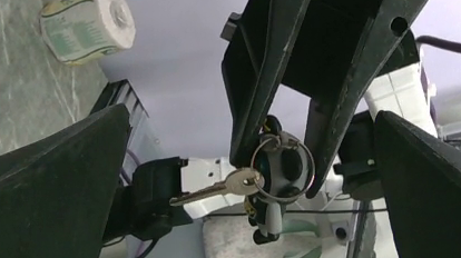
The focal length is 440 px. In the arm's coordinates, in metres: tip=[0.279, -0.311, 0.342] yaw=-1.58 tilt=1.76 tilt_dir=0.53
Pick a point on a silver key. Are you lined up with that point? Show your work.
Silver key: at (242, 182)
Spot straight below the gripper: left of the image
Error right in the image: about 0.027 m
Error up in the image: about 0.007 m
Image right, in the arm's axes = (cos(yaw), sin(yaw)) = (cos(-1.58), sin(-1.58)) = (-0.009, -1.000)
Image up, in the arm's axes = (-sin(yaw), cos(yaw)) = (1.000, -0.009)
Move = error right * image right + error up * image up = 0.027 * (-0.009, -1.000) + 0.007 * (1.000, -0.009) = (0.007, -0.027) m
New position = tip + move = (0.279, -0.311) + (0.007, -0.027) = (0.286, -0.338) m
Length of the move = sqrt(0.007^2 + (-0.027)^2) = 0.028 m
Lined up (within 0.02 m)? 0.028 >= 0.02, so no
